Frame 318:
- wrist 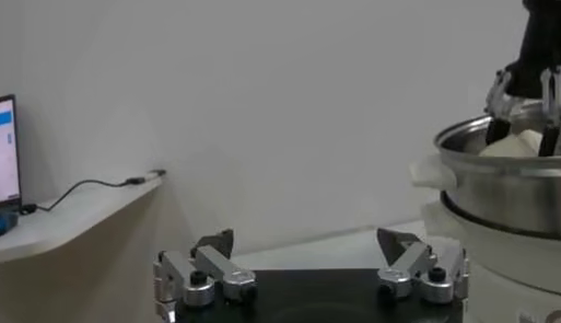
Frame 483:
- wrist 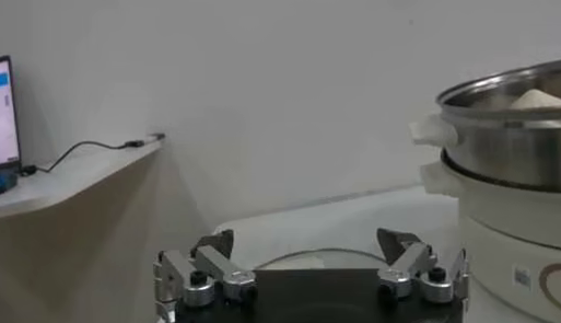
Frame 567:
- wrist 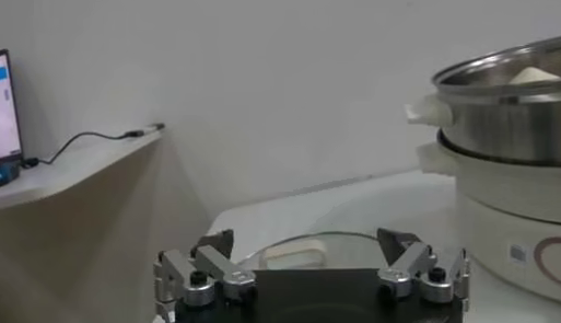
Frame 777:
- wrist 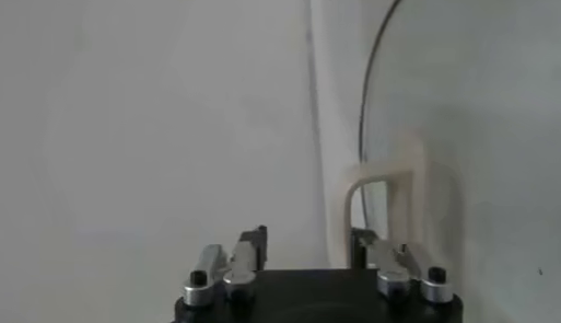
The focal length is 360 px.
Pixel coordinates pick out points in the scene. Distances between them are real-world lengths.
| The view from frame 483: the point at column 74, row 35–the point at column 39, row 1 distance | 3.7 inches |
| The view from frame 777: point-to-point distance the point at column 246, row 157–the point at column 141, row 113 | 6.1 inches |
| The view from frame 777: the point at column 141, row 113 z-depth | 19.1 inches |
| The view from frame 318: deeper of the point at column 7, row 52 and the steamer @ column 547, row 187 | The point at column 7, row 52 |
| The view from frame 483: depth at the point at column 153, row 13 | 27.8 inches |
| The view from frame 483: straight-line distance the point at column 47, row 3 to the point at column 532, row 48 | 37.5 inches |
